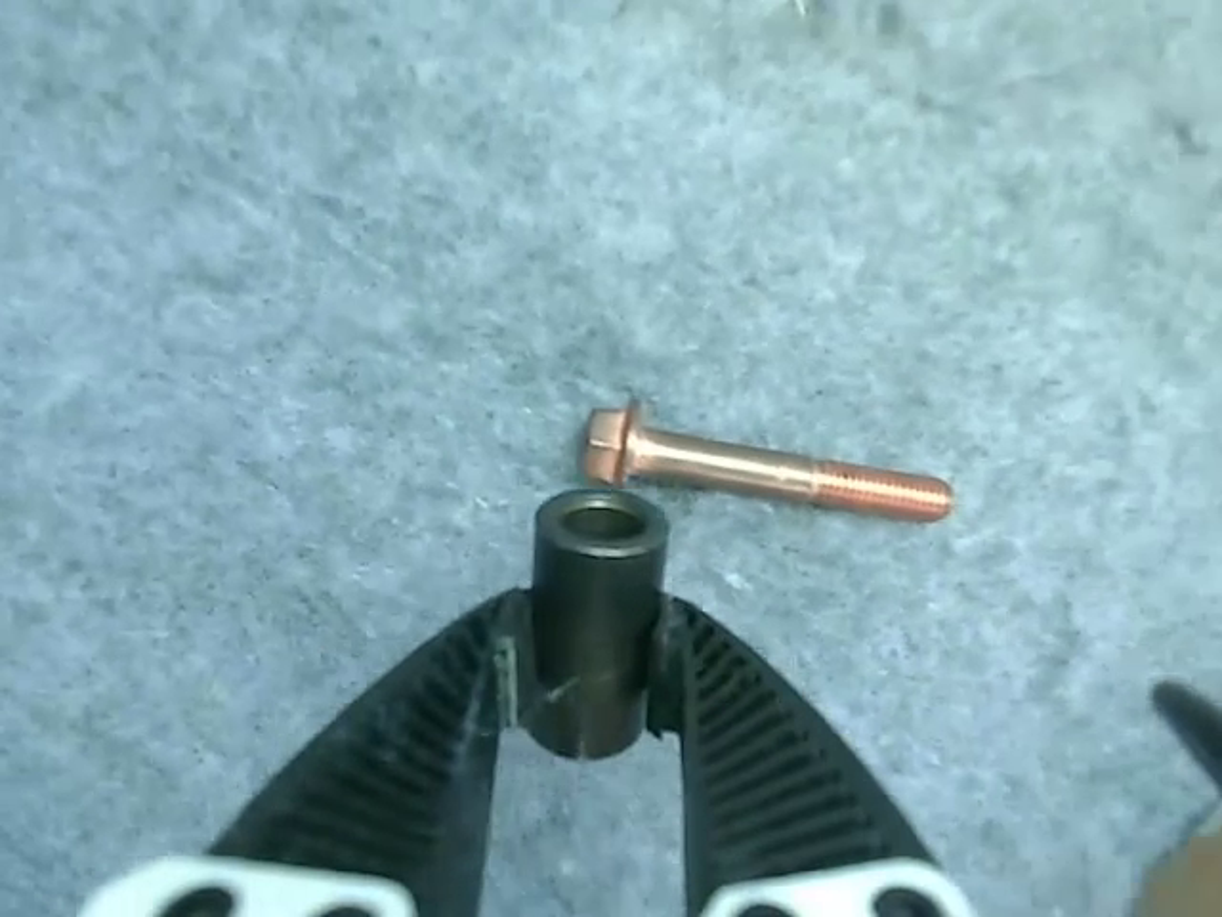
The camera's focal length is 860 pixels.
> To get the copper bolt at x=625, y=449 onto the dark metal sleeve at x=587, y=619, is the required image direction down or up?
down
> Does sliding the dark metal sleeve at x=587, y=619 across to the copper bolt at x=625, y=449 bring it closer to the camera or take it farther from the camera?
farther
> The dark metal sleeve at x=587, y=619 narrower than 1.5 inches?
yes
